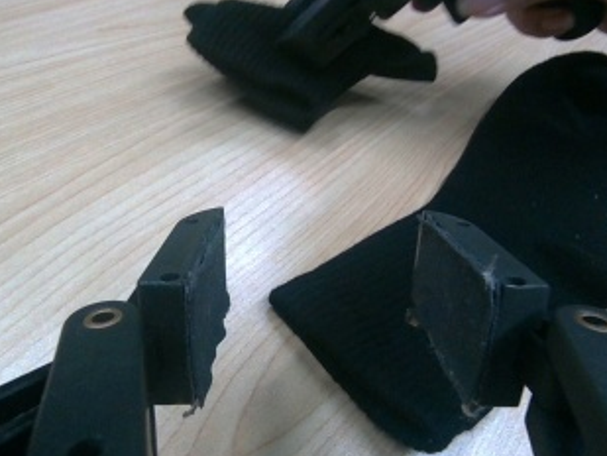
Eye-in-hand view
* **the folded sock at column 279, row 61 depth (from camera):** 204mm
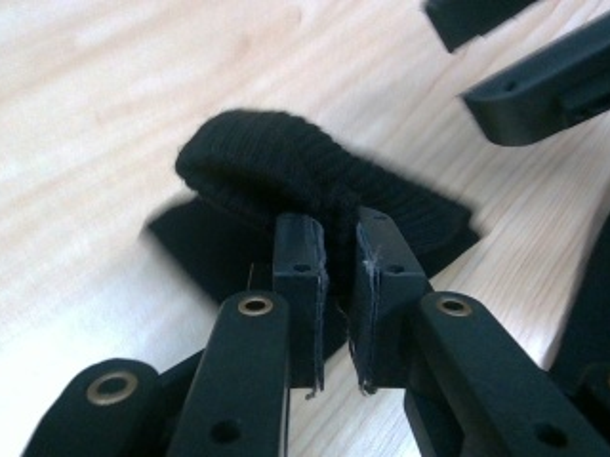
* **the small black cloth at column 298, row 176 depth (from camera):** 106mm
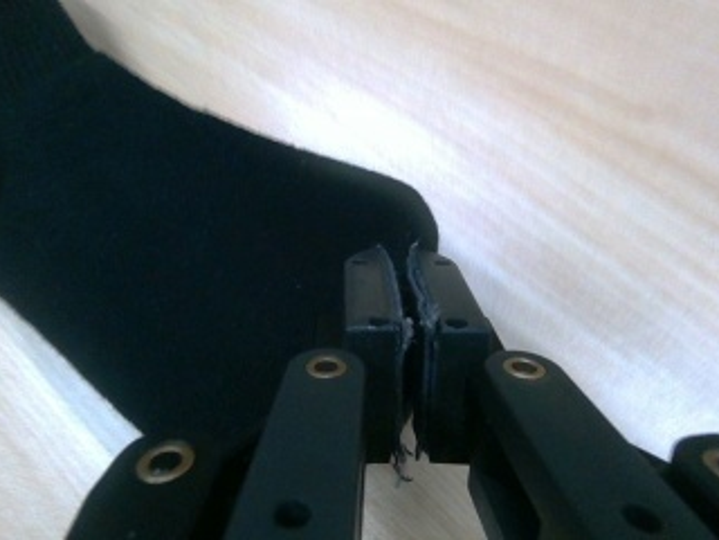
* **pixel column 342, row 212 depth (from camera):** 147mm
